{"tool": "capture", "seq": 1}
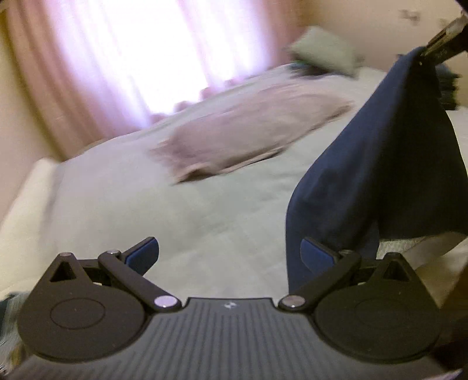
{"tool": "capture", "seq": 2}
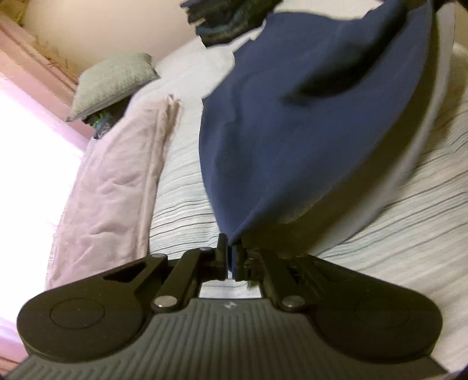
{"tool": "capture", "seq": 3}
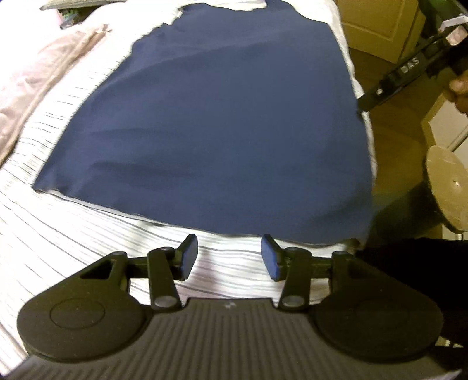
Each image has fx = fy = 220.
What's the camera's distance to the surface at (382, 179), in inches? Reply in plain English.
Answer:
The z-distance from the camera to the surface at (382, 179) is 34.0 inches.
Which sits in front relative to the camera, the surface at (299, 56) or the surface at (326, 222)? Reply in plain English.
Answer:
Of the surface at (299, 56) and the surface at (326, 222), the lower depth value goes to the surface at (326, 222).
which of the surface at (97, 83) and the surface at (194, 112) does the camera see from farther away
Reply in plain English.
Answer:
Between the surface at (194, 112) and the surface at (97, 83), the one that lies farther from the camera is the surface at (97, 83).
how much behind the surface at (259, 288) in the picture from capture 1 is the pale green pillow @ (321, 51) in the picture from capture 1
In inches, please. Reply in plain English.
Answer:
Along the depth axis, the pale green pillow @ (321, 51) in the picture from capture 1 lies beyond the surface at (259, 288) in the picture from capture 1 by 18.9 inches.
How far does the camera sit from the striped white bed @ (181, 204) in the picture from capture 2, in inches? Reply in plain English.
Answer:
The striped white bed @ (181, 204) in the picture from capture 2 is at a depth of 11.2 inches.
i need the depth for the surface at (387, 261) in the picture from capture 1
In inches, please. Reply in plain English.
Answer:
The distance from the camera to the surface at (387, 261) in the picture from capture 1 is 2.9 inches.
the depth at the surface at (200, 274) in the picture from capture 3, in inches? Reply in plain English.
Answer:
In camera coordinates, the surface at (200, 274) in the picture from capture 3 has a depth of 6.7 inches.
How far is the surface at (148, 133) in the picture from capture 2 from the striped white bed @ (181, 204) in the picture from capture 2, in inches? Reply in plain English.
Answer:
The striped white bed @ (181, 204) in the picture from capture 2 lies at a distance from the surface at (148, 133) in the picture from capture 2 of about 7.1 inches.
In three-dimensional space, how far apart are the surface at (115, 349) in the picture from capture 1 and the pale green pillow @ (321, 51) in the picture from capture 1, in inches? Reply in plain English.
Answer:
The actual distance between the surface at (115, 349) in the picture from capture 1 and the pale green pillow @ (321, 51) in the picture from capture 1 is close to 47.6 inches.
